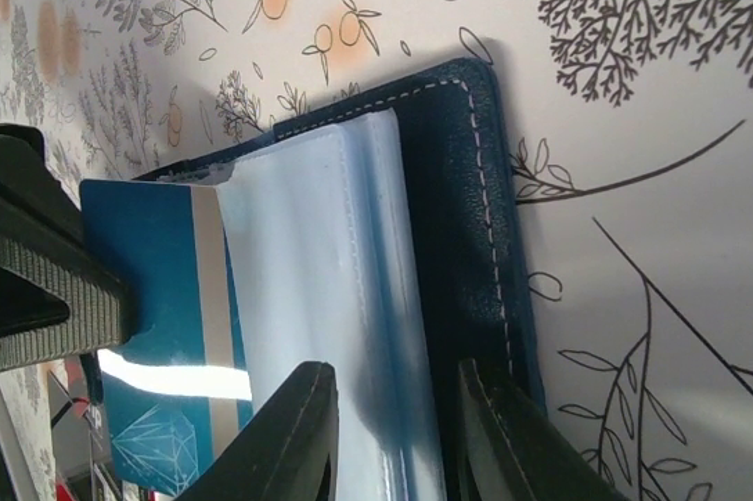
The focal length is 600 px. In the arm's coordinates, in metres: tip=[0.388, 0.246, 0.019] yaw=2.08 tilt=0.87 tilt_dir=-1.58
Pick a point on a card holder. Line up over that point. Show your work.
Card holder: pixel (454, 154)
Where the gripper would land: (415, 388)
Offset right in the image ≈ 0.004 m
Offset up in the image ≈ 0.038 m
Image right, in the arm's axes = (cos(yaw), sin(yaw)) = (cos(2.08), sin(2.08)) = (-0.487, 0.873)
Image up, in the arm's axes = (-sin(yaw), cos(yaw)) = (-0.873, -0.487)
Move = offset right × image right + offset up × image up = 0.004 × (-0.487, 0.873) + 0.038 × (-0.873, -0.487) = (-0.035, -0.015) m
Goal = tip + move = (0.388, 0.246) + (-0.035, -0.015) = (0.353, 0.231) m
Length of the move = √((-0.035)² + (-0.015)²) = 0.038 m
Lined up to begin with (within 0.02 m)? 0.038 ≥ 0.02, so no
